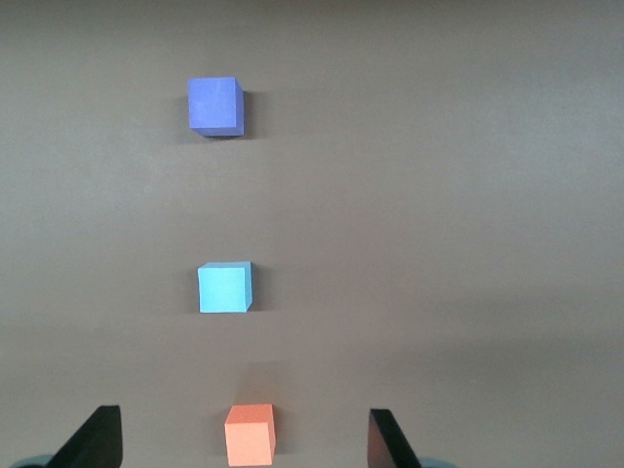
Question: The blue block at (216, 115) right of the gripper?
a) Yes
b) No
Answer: b

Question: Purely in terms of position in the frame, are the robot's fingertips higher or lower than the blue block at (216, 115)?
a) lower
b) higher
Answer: a

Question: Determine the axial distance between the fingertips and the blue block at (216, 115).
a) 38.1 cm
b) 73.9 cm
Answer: a

